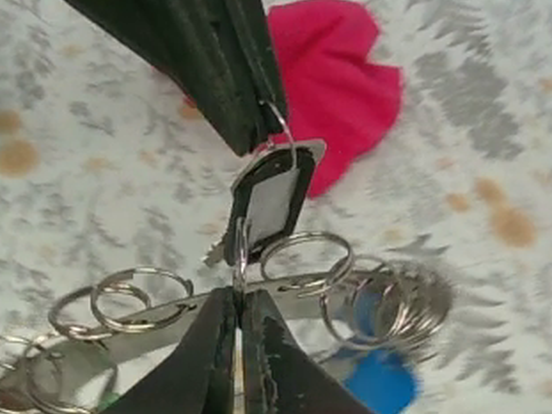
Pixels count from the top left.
which of point (70, 32) and point (98, 253) does the camera see from farther away
1) point (70, 32)
2) point (98, 253)

1

which of point (157, 398) and point (364, 128) does the camera see from farther away
1) point (157, 398)
2) point (364, 128)

2

which of point (279, 194) and point (315, 192) does the camera see from farther away
1) point (279, 194)
2) point (315, 192)

2

Tell me the distance between the camera and point (377, 95).
1) 332mm
2) 663mm

2

